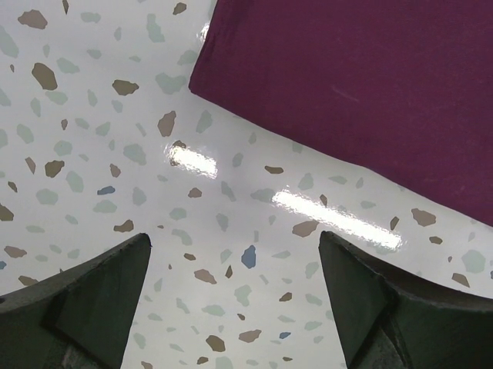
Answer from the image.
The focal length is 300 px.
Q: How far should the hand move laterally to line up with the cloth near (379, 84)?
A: 9.4 cm right.
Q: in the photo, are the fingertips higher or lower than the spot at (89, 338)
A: Higher.
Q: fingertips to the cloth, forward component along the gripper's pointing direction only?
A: 10.1 cm.
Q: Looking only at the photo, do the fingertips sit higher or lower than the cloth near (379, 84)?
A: Lower.
